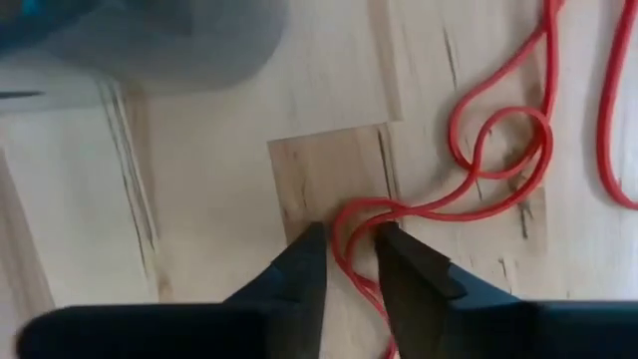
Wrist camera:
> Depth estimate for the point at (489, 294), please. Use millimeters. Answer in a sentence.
Seen from the camera, the point at (489, 294) lies at a depth of 60 mm.
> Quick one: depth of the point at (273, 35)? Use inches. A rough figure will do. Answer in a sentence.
Looking through the camera, the point at (273, 35) is about 4 in away.
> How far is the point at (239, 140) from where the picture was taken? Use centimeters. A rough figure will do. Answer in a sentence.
The point at (239, 140) sits 10 cm from the camera.
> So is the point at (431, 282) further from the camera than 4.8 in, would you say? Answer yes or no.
No.
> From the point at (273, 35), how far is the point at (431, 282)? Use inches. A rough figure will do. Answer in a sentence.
The direct distance between the point at (273, 35) and the point at (431, 282) works out to 3 in.
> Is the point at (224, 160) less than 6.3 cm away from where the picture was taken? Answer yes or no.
No.
